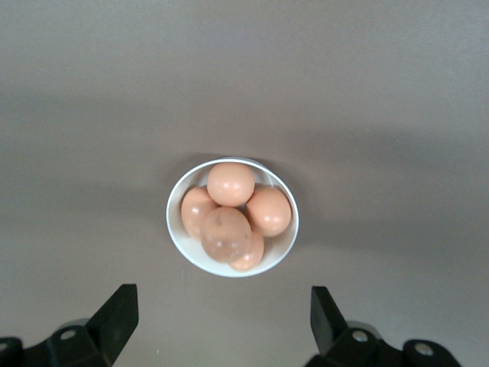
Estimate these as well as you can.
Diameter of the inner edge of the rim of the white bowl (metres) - 0.114 metres
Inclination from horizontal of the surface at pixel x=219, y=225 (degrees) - 42 degrees
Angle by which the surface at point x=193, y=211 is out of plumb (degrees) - 73 degrees
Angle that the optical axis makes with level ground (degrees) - 68 degrees
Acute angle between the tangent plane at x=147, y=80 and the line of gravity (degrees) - 90 degrees
